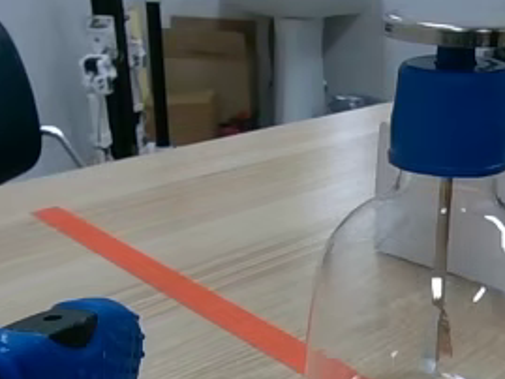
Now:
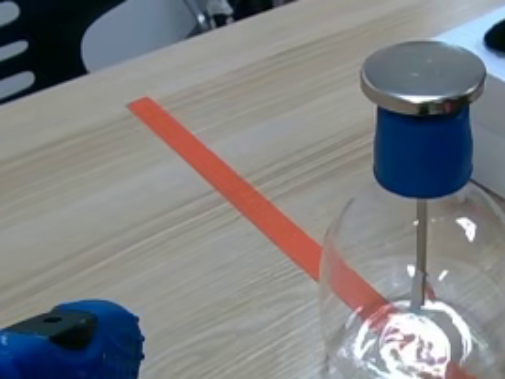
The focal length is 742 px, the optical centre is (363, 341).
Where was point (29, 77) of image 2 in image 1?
out of view
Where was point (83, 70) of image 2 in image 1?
out of view
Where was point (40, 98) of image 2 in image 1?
out of view
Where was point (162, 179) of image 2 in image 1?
[77, 274]
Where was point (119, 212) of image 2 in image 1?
[22, 304]
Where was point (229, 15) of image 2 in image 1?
hidden
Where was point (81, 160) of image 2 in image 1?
out of view
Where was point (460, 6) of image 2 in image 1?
hidden
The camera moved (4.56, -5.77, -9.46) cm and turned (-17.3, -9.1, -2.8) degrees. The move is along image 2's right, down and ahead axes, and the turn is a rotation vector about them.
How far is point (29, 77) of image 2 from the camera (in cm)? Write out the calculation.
In image 1: out of view, so can't triangulate
Depth: about 103.1 cm
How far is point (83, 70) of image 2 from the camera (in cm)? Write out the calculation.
In image 1: out of view, so can't triangulate
Depth: about 107.9 cm
